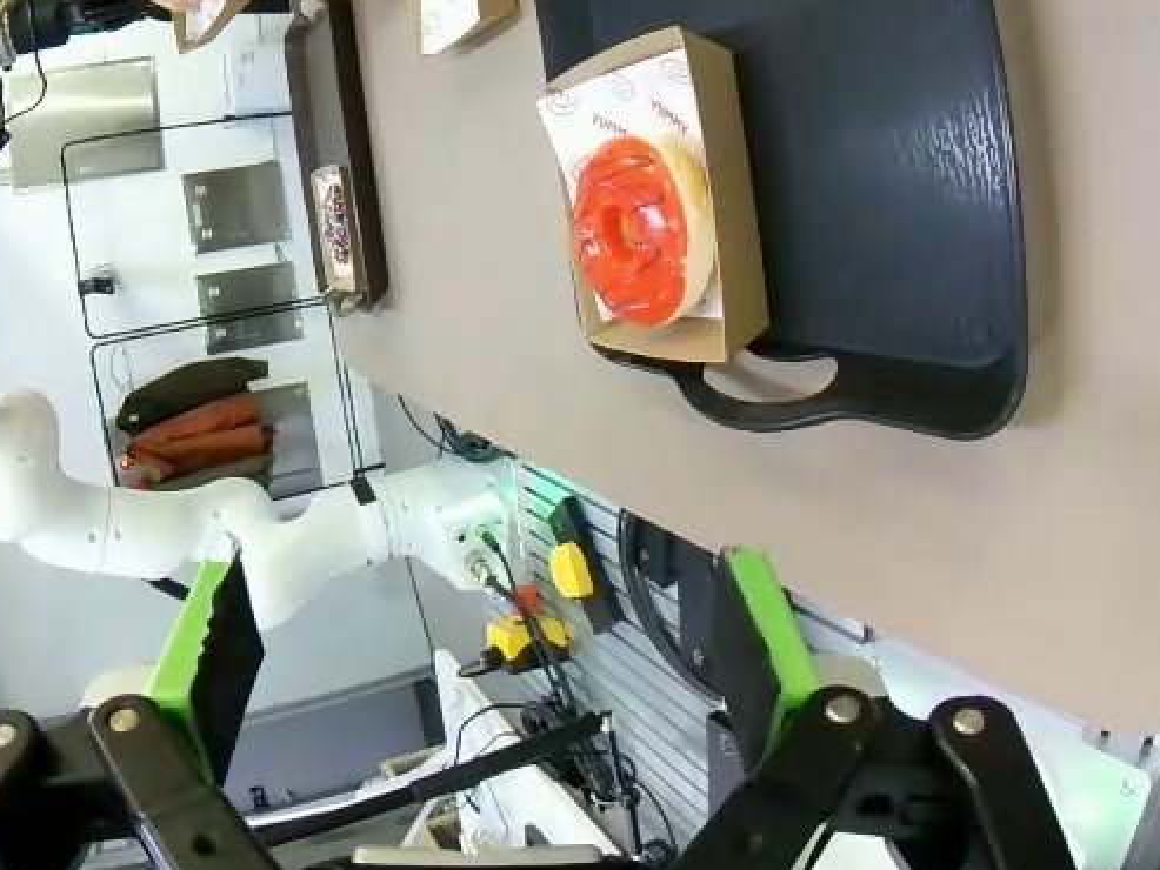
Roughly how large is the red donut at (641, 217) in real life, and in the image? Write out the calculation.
Physical size ≈ 9.0 cm
Opposite edges: (635, 139), (649, 326)
Apparent size = √((649 − 635)² + (326 − 139)²) = 188 px
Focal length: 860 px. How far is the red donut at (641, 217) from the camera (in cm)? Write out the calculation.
Distance from the camera = focal length × physical size ÷ apparent size = 860 × 9.0 ÷ 188 = 41.2 cm
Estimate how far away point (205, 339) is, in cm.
426.0
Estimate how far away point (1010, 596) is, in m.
0.263
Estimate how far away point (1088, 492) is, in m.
0.227
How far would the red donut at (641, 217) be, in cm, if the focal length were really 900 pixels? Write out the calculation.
Distance from the camera = focal length × physical size ÷ apparent size = 900 × 9.0 ÷ 188 = 43.1 cm
